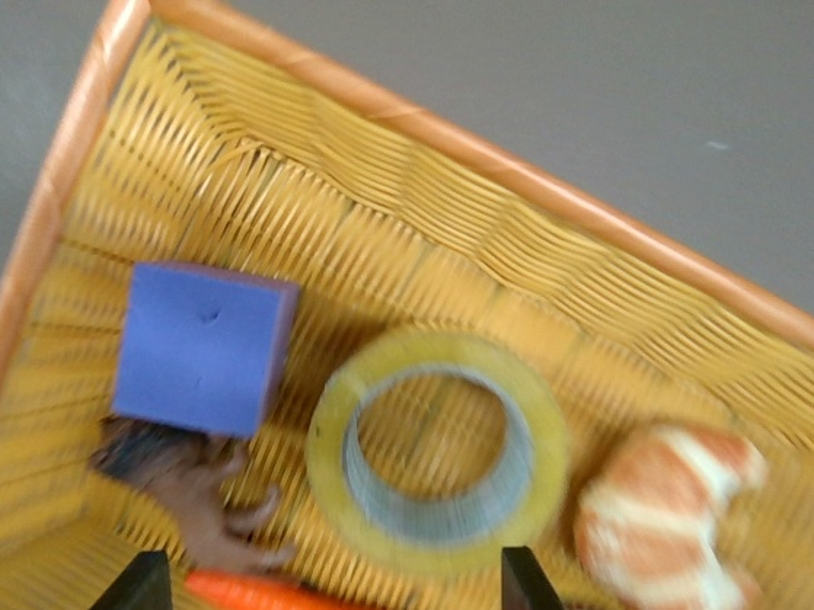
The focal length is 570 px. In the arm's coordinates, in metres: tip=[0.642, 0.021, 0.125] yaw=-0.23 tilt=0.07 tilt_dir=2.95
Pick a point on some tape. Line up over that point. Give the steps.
Tape: pixel (338, 436)
Spot straight below the gripper: (368, 438)
Offset right in the image ~ -0.009 m
Offset up in the image ~ 0.015 m
Image right, in the arm's axes = (cos(yaw), sin(yaw)) = (cos(-0.23), sin(-0.23)) = (0.974, -0.228)
Image up, in the arm's axes = (-sin(yaw), cos(yaw)) = (0.228, 0.974)
Move = offset right * image right + offset up * image up = -0.009 * (0.974, -0.228) + 0.015 * (0.228, 0.974) = (-0.005, 0.017) m
Goal = tip + move = (0.642, 0.021) + (-0.005, 0.017) = (0.637, 0.038) m
Length of the move = sqrt((-0.005)**2 + 0.017**2) = 0.018 m
Lined up already (within 0.02 m)? 0.018 < 0.02, so yes
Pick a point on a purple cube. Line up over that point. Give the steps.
Purple cube: pixel (203, 350)
Spot straight below the gripper: (368, 438)
Offset right in the image ~ -0.061 m
Offset up in the image ~ 0.054 m
Image right, in the arm's axes = (cos(yaw), sin(yaw)) = (cos(-0.23), sin(-0.23)) = (0.974, -0.228)
Image up, in the arm's axes = (-sin(yaw), cos(yaw)) = (0.228, 0.974)
Move = offset right * image right + offset up * image up = -0.061 * (0.974, -0.228) + 0.054 * (0.228, 0.974) = (-0.047, 0.067) m
Goal = tip + move = (0.642, 0.021) + (-0.047, 0.067) = (0.595, 0.088) m
Length of the move = sqrt((-0.047)**2 + 0.067**2) = 0.082 m
Lined up already (within 0.02 m)? 0.082 >= 0.02, so no
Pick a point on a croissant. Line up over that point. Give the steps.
Croissant: pixel (661, 523)
Spot straight below the gripper: (368, 438)
Offset right in the image ~ 0.132 m
Offset up in the image ~ -0.027 m
Image right, in the arm's axes = (cos(yaw), sin(yaw)) = (cos(-0.23), sin(-0.23)) = (0.974, -0.228)
Image up, in the arm's axes = (-sin(yaw), cos(yaw)) = (0.228, 0.974)
Move = offset right * image right + offset up * image up = 0.132 * (0.974, -0.228) + (-0.027) * (0.228, 0.974) = (0.122, -0.056) m
Goal = tip + move = (0.642, 0.021) + (0.122, -0.056) = (0.764, -0.035) m
Length of the move = sqrt(0.122**2 + (-0.056)**2) = 0.134 m
Lined up already (within 0.02 m)? 0.134 >= 0.02, so no
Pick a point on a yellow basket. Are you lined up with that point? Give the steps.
Yellow basket: pixel (66, 220)
Spot straight below the gripper: (368, 438)
Offset right in the image ~ -0.112 m
Offset up in the image ~ 0.105 m
Image right, in the arm's axes = (cos(yaw), sin(yaw)) = (cos(-0.23), sin(-0.23)) = (0.974, -0.228)
Image up, in the arm's axes = (-sin(yaw), cos(yaw)) = (0.228, 0.974)
Move = offset right * image right + offset up * image up = -0.112 * (0.974, -0.228) + 0.105 * (0.228, 0.974) = (-0.085, 0.128) m
Goal = tip + move = (0.642, 0.021) + (-0.085, 0.128) = (0.557, 0.149) m
Length of the move = sqrt((-0.085)**2 + 0.128**2) = 0.154 m
Lined up (within 0.02 m)? 0.154 >= 0.02, so no
